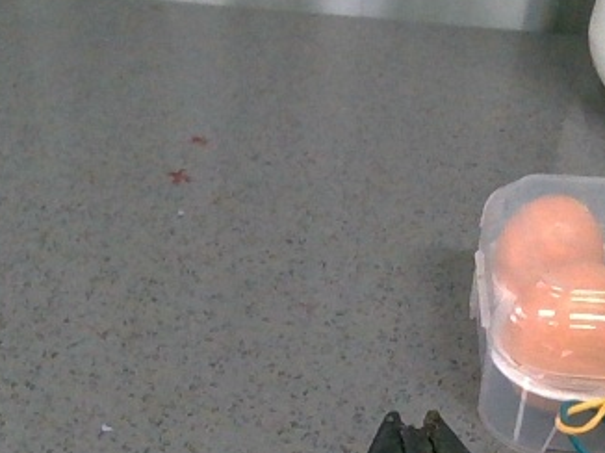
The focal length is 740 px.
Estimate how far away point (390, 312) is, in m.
0.318
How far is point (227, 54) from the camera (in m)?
0.596
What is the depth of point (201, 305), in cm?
31.6
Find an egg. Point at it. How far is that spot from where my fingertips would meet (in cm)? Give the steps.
Where the fingertips would meet: pixel (399, 440), depth ≈ 10.2 cm
Egg: pixel (552, 231), depth ≈ 27.0 cm
Ahead = object depth − fingertip depth = 27.0 − 10.2 = 16.8 cm
Right of the fingertips ≈ 7.0 cm
Down from the fingertips ≈ -4.1 cm
Distance = √(ahead² + right² + down²) = √(16.8² + 7.0² + (-4.1)²) = 18.7 cm
